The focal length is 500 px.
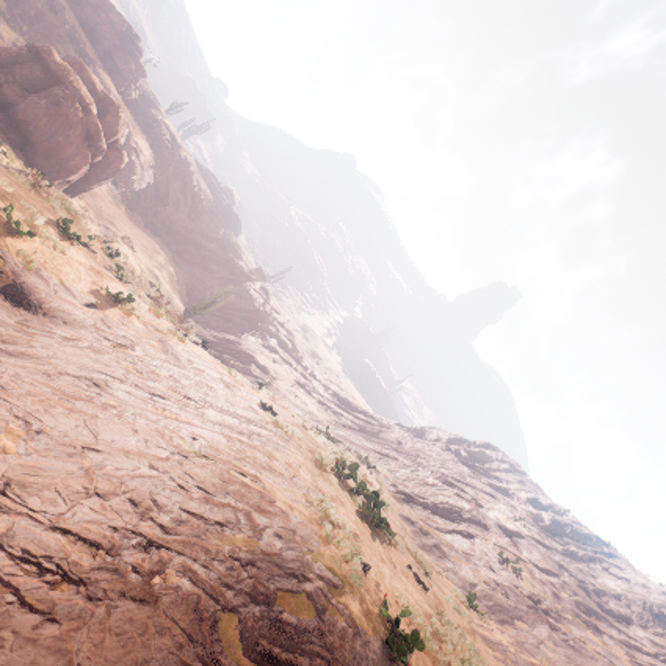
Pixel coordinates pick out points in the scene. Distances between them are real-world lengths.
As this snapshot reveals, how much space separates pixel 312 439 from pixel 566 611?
61.1ft

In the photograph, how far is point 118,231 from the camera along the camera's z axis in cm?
4083

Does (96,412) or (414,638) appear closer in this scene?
(414,638)

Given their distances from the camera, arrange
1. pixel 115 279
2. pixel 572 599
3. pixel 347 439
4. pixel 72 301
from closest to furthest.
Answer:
1. pixel 72 301
2. pixel 115 279
3. pixel 572 599
4. pixel 347 439

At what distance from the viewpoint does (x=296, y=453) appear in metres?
10.9

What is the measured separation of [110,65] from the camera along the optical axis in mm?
50603

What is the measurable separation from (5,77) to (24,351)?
74.5 ft

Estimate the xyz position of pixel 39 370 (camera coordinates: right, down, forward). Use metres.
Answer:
(-4.31, 0.50, 7.94)

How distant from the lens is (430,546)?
65.5 feet

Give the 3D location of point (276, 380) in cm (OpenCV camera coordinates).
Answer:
(-450, 366, 4306)

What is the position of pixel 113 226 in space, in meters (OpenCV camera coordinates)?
(-17.09, -8.63, 40.38)

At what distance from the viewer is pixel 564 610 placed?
24.4 meters

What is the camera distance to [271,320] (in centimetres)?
5704

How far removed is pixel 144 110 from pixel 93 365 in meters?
58.1

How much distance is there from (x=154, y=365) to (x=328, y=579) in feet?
20.5

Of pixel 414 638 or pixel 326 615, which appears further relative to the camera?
pixel 414 638

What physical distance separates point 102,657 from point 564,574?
30.6m

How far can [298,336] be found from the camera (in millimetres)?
65889

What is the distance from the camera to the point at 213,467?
7581mm

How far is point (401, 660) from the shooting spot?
6.63 meters

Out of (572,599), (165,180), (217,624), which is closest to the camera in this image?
(217,624)

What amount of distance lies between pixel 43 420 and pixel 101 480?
1096mm

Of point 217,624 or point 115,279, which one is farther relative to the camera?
point 115,279
